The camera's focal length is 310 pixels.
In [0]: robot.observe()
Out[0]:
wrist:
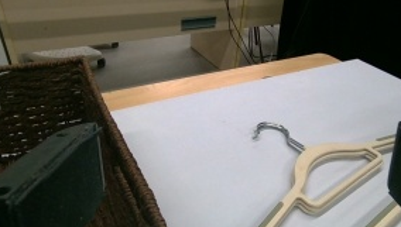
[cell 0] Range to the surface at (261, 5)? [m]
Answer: Approximately 1.77 metres.
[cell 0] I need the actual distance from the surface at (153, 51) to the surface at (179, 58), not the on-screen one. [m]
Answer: Approximately 0.22 metres.
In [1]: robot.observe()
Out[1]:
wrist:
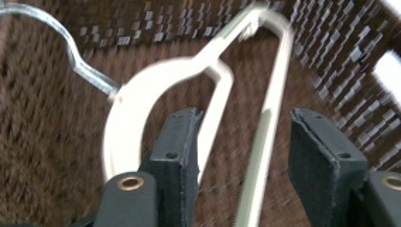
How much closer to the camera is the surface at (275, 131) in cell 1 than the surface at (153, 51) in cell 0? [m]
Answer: 1.94 metres.
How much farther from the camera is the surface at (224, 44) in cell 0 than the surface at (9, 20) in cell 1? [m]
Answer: 1.77 metres.
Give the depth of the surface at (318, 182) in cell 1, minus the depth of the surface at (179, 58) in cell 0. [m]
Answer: -2.08 metres.
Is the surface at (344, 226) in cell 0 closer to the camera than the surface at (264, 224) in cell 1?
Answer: No.
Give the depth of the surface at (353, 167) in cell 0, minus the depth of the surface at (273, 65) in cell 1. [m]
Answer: 0.06 metres.
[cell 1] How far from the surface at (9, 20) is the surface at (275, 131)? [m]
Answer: Approximately 0.22 metres.
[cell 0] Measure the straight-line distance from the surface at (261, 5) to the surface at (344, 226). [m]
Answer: Approximately 1.65 metres.
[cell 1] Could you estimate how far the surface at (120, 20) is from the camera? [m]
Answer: Approximately 0.31 metres.
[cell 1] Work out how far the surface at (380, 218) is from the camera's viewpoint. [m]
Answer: Approximately 0.06 metres.
